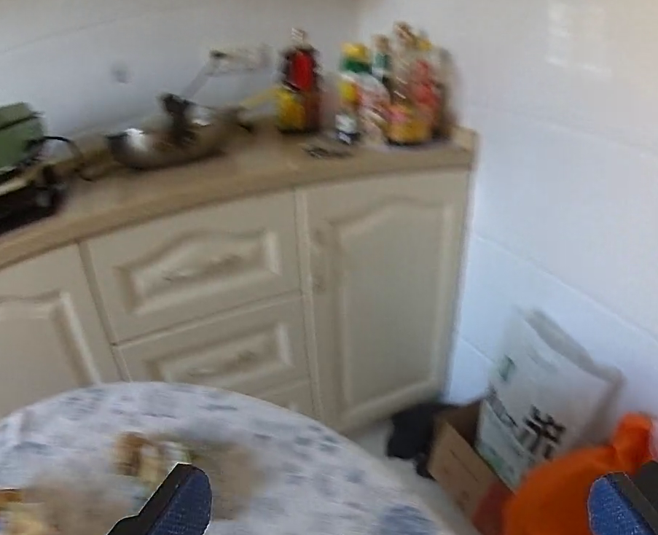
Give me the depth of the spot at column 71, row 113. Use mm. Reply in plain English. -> The distance from the camera to the spot at column 71, row 113 is 1084 mm.
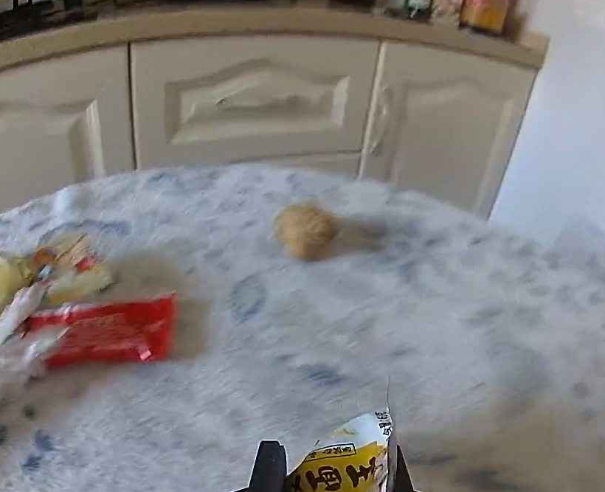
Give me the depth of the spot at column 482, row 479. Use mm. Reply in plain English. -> The distance from the camera to the spot at column 482, row 479 is 141 mm.
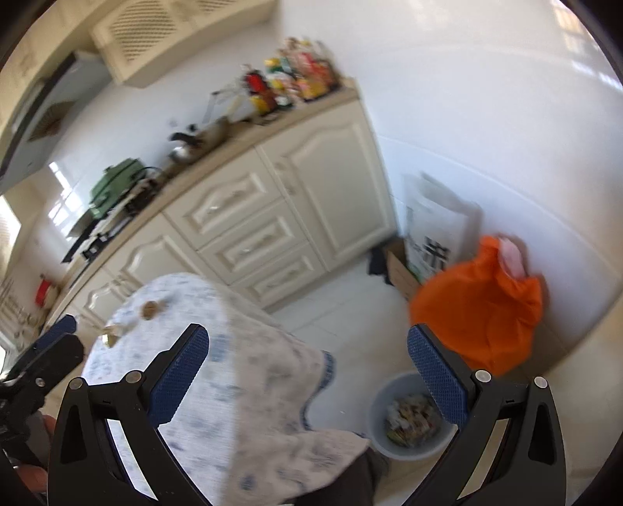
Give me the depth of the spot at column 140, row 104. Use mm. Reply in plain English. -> The distance from the camera to the spot at column 140, row 104 is 868 mm.
